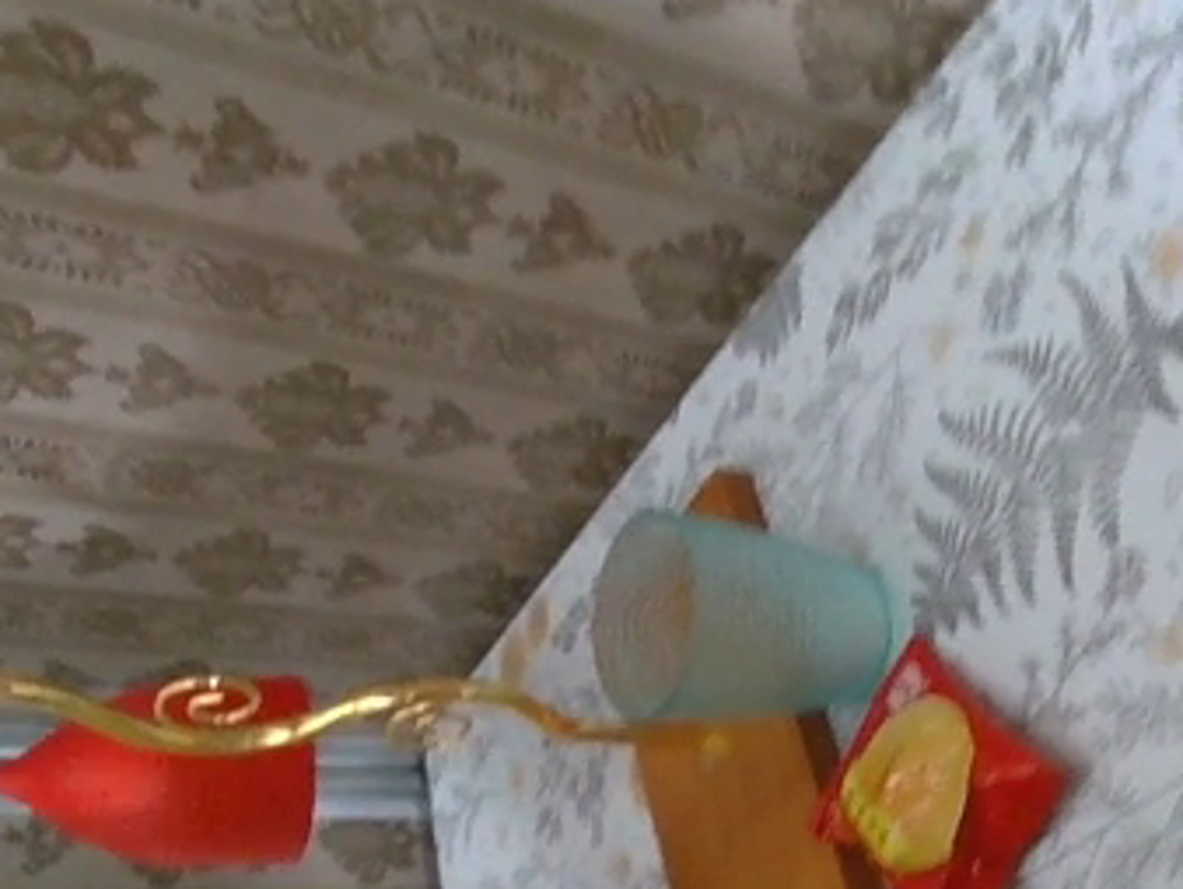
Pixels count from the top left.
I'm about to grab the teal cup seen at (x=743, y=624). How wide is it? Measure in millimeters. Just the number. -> 69
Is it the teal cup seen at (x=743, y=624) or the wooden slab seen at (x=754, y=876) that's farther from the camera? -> wooden slab
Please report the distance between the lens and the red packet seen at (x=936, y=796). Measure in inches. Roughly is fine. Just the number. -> 18
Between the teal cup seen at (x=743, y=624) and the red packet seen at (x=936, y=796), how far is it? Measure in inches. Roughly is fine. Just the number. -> 3
